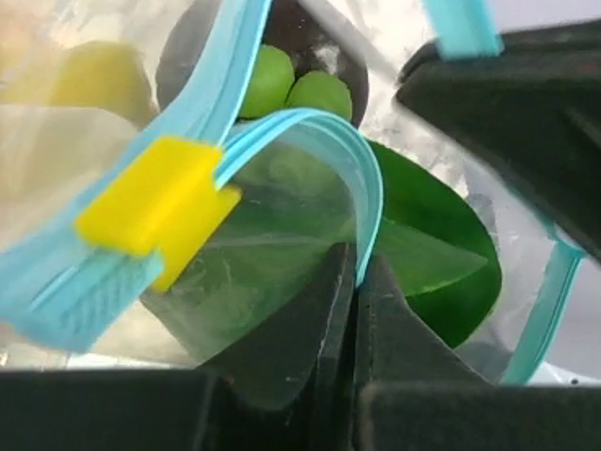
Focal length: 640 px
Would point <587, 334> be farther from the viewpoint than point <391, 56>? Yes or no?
Yes
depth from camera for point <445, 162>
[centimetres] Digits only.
71.1
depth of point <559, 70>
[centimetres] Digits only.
12.6
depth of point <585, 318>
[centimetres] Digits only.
77.8
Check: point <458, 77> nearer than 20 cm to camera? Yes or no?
Yes
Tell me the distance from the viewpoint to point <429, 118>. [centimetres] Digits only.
14.3
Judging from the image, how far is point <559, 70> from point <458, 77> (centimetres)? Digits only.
2.1
